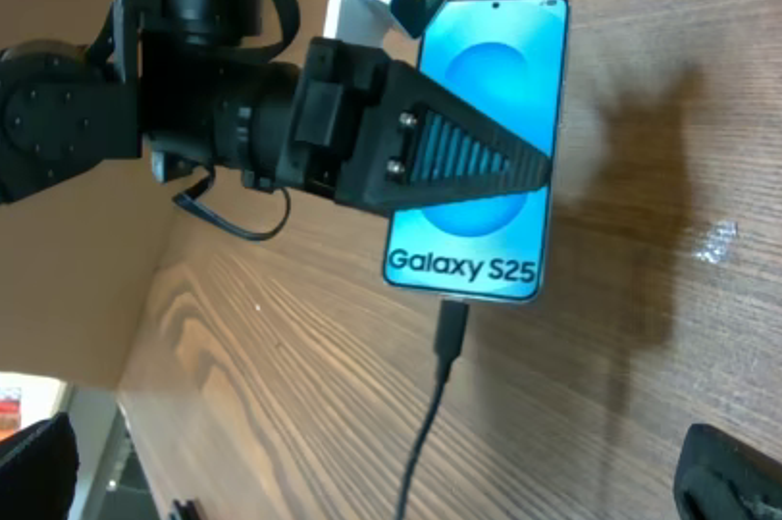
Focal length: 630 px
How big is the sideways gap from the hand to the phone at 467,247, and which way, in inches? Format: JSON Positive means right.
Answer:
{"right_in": 1.4}
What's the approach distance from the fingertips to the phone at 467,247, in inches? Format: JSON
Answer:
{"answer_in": 6.5}
